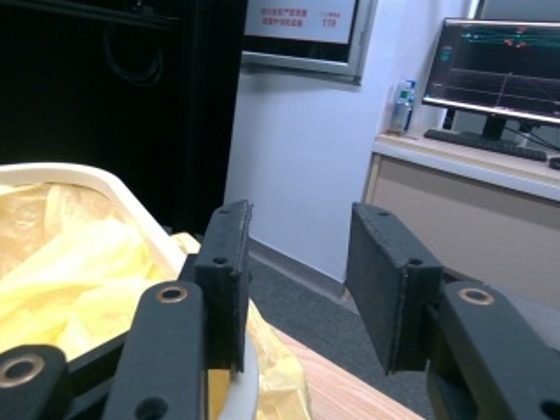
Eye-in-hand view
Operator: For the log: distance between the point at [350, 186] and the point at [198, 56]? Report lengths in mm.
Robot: approximately 770 mm
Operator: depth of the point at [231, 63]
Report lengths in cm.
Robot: approximately 141 cm
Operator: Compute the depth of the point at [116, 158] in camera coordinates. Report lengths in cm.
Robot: approximately 152 cm
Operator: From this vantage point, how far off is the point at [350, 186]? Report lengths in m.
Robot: approximately 1.53 m
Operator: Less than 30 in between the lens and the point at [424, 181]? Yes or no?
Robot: no
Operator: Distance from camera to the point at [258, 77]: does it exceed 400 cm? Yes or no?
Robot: no
